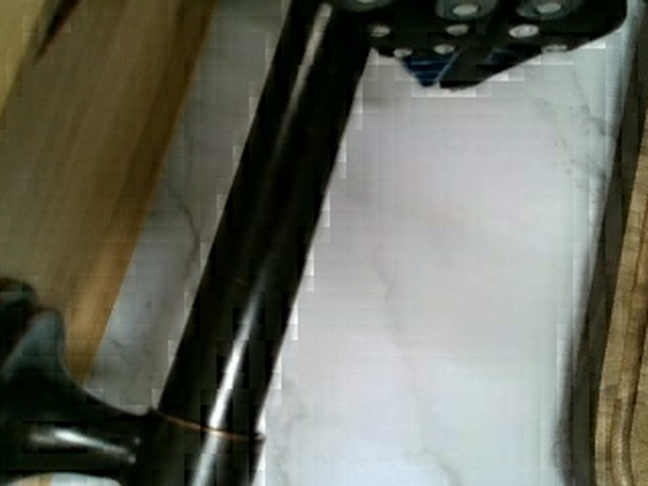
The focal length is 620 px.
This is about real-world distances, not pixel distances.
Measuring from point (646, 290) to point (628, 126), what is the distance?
0.07 metres

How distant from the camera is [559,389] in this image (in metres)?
0.23

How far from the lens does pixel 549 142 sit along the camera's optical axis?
0.25 meters

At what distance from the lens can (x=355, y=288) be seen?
0.762ft

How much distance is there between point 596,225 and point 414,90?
8.9 cm

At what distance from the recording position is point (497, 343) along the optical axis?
0.23 meters

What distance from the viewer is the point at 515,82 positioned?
0.25m

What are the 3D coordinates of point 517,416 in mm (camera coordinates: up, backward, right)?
(-63, -230, 70)

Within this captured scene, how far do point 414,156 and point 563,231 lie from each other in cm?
6.5

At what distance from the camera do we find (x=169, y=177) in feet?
0.78

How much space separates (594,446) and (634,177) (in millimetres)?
98

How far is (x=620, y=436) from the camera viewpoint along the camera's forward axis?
0.22m

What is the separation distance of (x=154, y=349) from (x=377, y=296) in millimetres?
84

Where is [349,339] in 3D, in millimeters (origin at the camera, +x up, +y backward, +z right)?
(-35, -229, 9)

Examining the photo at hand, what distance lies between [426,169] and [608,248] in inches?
2.95

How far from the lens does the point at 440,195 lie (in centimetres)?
24.2

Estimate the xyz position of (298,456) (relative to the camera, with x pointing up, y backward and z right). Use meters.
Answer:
(-0.075, -0.220, -0.009)

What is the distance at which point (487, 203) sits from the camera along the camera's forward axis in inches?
9.58
